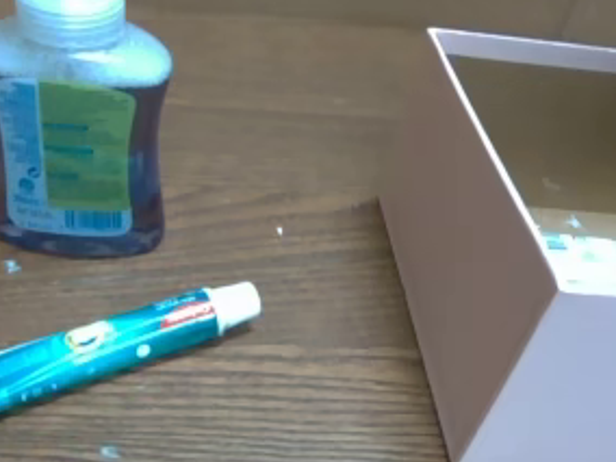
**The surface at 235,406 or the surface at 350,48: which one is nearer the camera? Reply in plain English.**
Checking the surface at 235,406 against the surface at 350,48, the one with less depth is the surface at 235,406.

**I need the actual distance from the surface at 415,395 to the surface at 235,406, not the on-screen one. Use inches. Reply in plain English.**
The actual distance between the surface at 415,395 and the surface at 235,406 is close to 3.1 inches.

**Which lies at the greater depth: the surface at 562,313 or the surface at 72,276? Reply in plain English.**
Given the surface at 562,313 and the surface at 72,276, the farther one from the lens is the surface at 72,276.

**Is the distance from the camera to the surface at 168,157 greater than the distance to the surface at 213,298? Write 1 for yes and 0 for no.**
1

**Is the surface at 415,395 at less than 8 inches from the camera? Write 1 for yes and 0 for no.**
0

